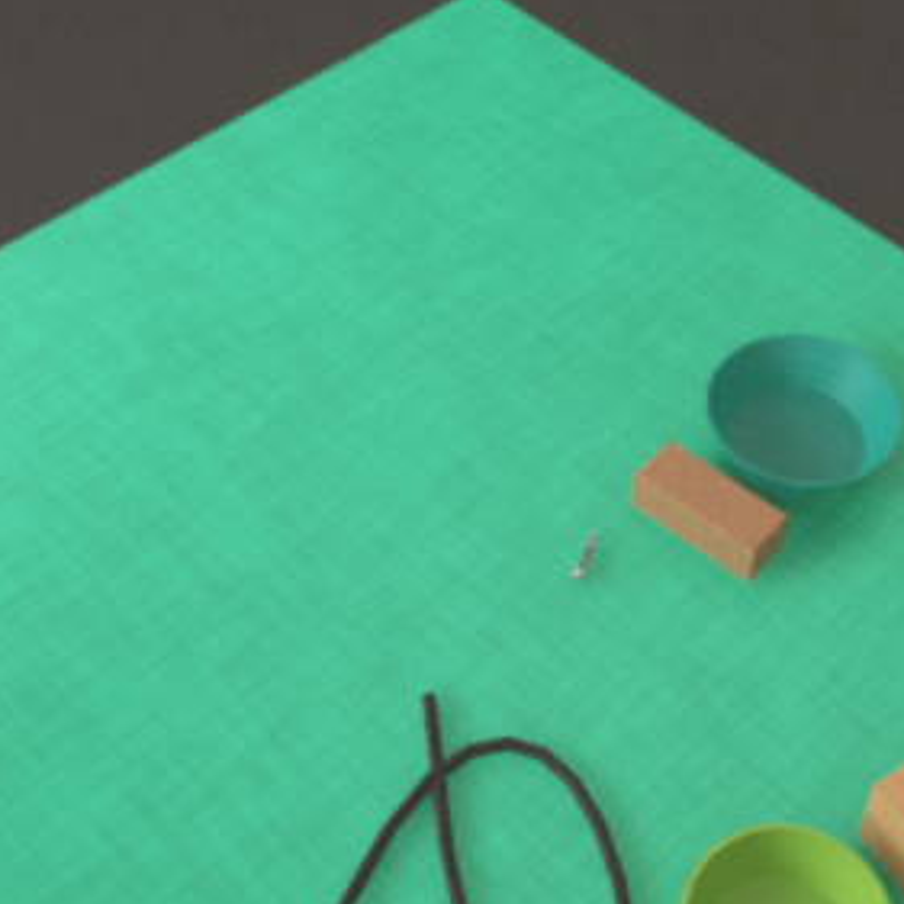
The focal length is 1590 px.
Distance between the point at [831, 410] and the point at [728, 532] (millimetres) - 85mm
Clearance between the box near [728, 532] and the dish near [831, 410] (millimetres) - 7mm
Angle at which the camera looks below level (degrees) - 52 degrees
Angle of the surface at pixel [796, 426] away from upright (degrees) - 90 degrees
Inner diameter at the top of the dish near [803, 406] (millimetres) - 71mm
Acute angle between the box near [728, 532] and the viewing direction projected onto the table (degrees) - 44 degrees
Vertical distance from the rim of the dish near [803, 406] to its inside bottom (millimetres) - 20mm
